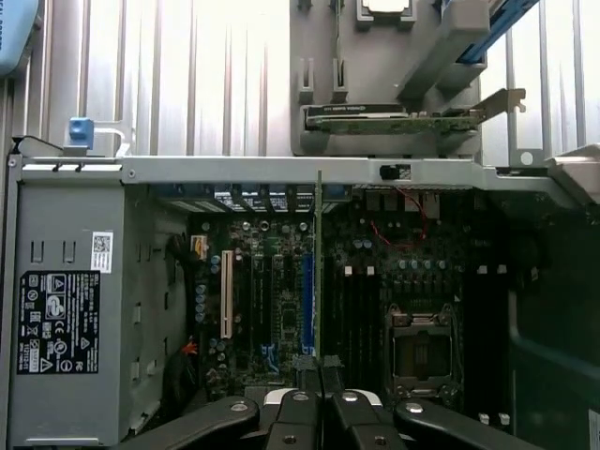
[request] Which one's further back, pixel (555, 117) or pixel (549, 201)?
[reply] pixel (555, 117)
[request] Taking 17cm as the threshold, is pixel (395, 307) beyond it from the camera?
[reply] yep
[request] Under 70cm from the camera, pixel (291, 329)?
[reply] yep
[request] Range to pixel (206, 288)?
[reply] ~37.5cm
